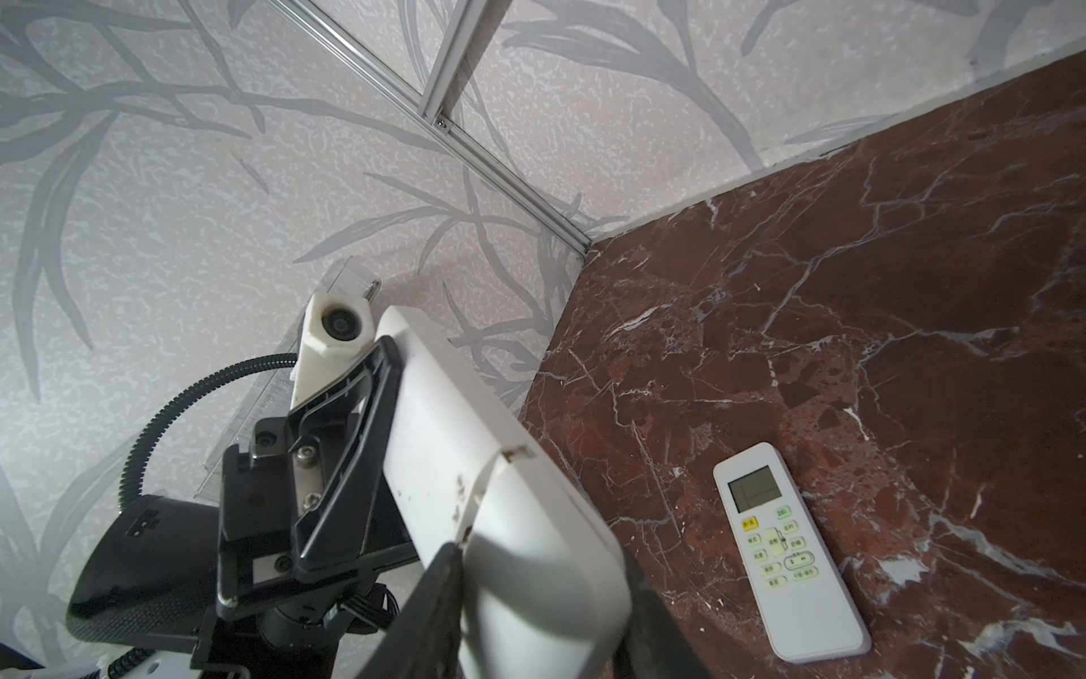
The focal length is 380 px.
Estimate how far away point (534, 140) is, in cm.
67.3
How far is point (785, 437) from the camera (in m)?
0.320
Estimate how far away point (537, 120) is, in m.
0.629
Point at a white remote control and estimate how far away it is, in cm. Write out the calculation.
Pixel: (812, 621)
Endpoints: (749, 578), (823, 542)
Size in the image = sqrt((823 - 749)^2 + (578 - 542)^2) = 82 px
Physical size: about 5.5 cm
Distance from the camera = focal length * physical size / size in the image = 380 * 5.5 / 82 = 25.5 cm
